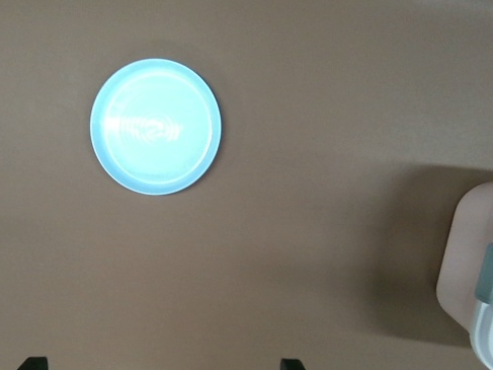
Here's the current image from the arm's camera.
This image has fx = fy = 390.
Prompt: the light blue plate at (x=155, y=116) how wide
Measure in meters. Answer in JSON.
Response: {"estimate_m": 0.185}

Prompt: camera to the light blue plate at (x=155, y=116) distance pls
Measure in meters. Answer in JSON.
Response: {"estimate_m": 0.557}

